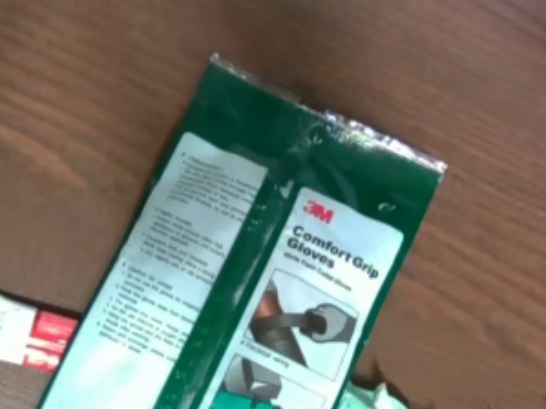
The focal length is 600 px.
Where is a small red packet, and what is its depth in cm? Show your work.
Position in the image: (21, 331)
Edges: (7, 361), (26, 300)
Apparent size = sqrt((26 - 7)**2 + (361 - 300)**2) = 64 px
Physical size ~ 3.2 cm
Depth = focal length * physical size / apparent size = 600 * 3.2 / 64 = 30.0 cm
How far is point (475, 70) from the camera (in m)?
0.36
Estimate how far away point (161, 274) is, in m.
0.30
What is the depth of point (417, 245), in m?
0.34
